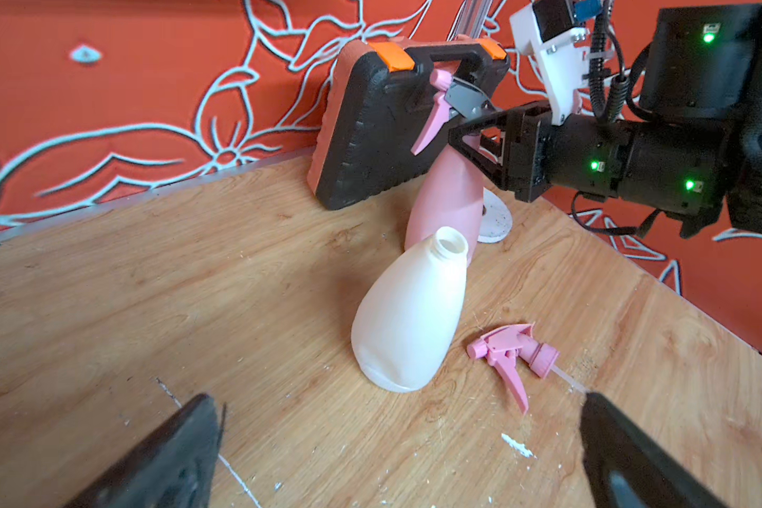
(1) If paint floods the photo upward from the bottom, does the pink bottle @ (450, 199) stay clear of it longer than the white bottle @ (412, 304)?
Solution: yes
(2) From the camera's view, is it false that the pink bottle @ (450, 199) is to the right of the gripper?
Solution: no
